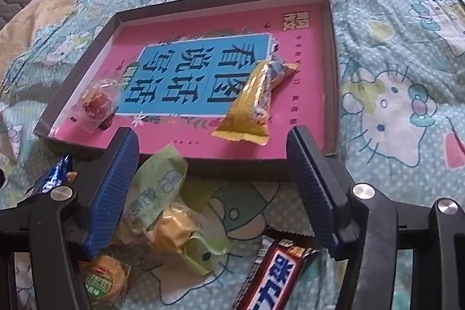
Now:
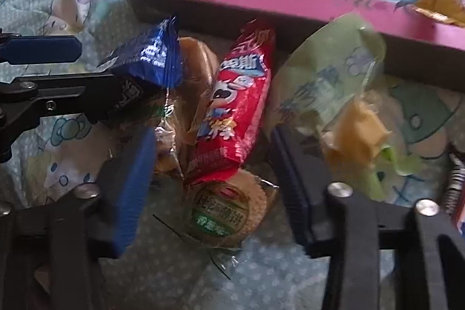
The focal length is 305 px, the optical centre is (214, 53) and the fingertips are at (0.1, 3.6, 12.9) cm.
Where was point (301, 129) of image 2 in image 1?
[134, 230]
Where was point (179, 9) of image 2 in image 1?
[74, 147]
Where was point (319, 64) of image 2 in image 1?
[142, 187]
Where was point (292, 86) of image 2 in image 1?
[129, 202]
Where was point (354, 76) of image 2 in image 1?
[168, 192]
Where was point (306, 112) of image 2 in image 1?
[135, 219]
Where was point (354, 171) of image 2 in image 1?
[170, 255]
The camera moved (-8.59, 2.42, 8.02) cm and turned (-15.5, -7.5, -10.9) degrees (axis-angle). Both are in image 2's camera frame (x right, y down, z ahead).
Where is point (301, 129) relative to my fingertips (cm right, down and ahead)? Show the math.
In image 1: (134, 230)
Lens distortion: too large to triangulate
Estimated depth ≈ 13.1 cm
Right of the camera ≈ 3.9 cm
Down from the camera ≈ 3.4 cm
Offset = (right, down, depth) − fingertips = (3.9, 3.4, 13.1) − (0.1, 3.6, 12.9) = (3.8, -0.2, 0.2) cm
Between the fingers? maybe
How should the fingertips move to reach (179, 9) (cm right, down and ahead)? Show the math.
In image 1: (74, 147)
Lens distortion: too large to triangulate
Estimated depth ≈ 21.3 cm
Right of the camera = (x − centre x) × depth / focal length = (179 − 214) × 21.3 / 305 = -2.4 cm
Down from the camera = (y − centre y) × depth / focal length = (9 − 53) × 21.3 / 305 = -3.1 cm
Offset = (right, down, depth) − fingertips = (-2.4, -3.1, 21.3) − (0.1, 3.6, 12.9) = (-2.5, -6.7, 8.4) cm
Between the fingers? no
